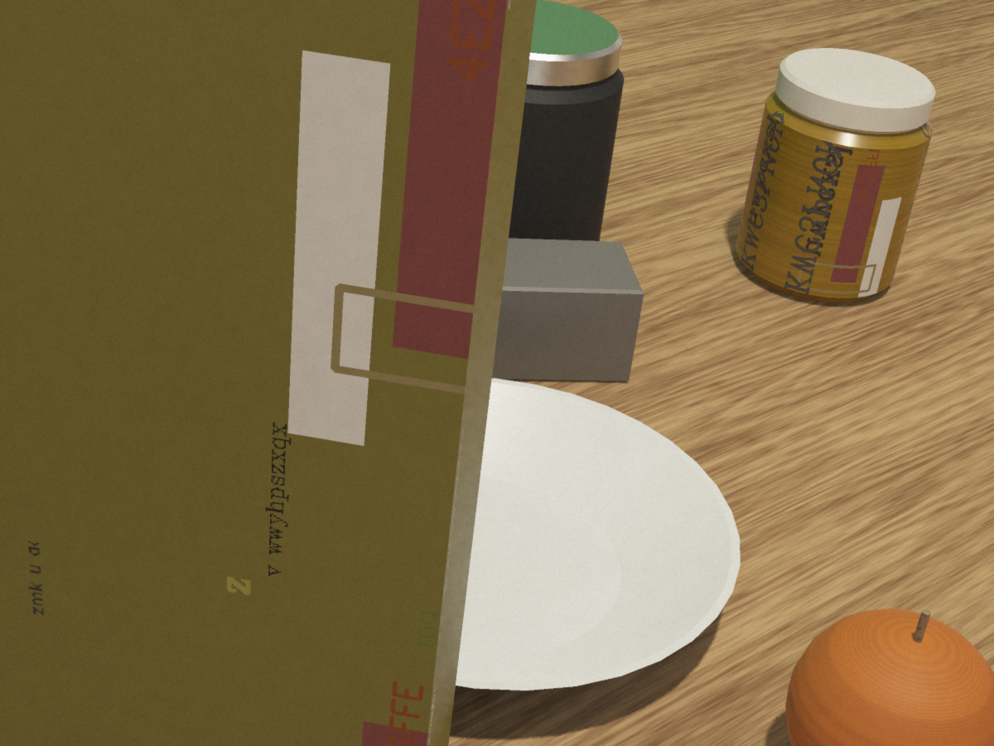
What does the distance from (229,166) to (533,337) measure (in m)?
0.34

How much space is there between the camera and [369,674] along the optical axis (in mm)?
348

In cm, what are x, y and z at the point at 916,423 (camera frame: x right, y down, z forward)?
(17.4, 2.1, 63.7)

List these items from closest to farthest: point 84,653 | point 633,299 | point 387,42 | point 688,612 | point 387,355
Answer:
point 387,42, point 387,355, point 84,653, point 688,612, point 633,299

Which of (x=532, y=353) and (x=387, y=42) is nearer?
(x=387, y=42)

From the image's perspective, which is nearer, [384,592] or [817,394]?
[384,592]

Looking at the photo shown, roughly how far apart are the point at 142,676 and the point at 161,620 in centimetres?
1.9

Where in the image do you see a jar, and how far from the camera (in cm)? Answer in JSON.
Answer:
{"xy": [835, 174], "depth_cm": 68.2}

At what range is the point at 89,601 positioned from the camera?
1.147 ft

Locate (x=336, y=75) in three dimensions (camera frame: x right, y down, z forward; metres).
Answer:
(-0.029, -0.053, 0.276)

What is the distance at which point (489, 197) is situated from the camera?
0.29 meters

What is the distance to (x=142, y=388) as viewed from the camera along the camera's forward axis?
1.041 ft

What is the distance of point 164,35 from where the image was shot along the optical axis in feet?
0.91

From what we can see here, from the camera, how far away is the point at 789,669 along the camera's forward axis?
0.50m

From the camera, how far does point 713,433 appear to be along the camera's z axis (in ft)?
2.02

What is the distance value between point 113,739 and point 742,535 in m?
0.26

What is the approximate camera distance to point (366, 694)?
1.153 ft

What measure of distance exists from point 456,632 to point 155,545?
90 millimetres
